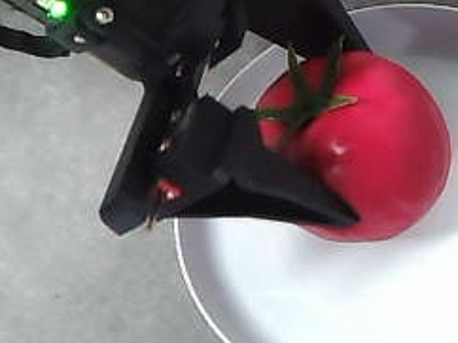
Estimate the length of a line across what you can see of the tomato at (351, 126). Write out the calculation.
True span ≈ 7.5 cm
Edge pixels: (318, 57), (403, 230)
Span in pixels = √((403 - 318)² + (230 - 57)²) = 193 px
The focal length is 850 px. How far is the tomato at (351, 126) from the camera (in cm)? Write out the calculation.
Distance from the camera = focal length × true span / span in pixels = 850 × 7.5 / 193 = 33.0 cm
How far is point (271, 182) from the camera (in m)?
0.293
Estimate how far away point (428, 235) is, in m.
0.361
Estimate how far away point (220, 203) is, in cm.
30.0
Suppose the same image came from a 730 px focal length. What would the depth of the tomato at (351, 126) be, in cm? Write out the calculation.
Distance from the camera = focal length × true span / span in pixels = 730 × 7.5 / 193 = 28.4 cm
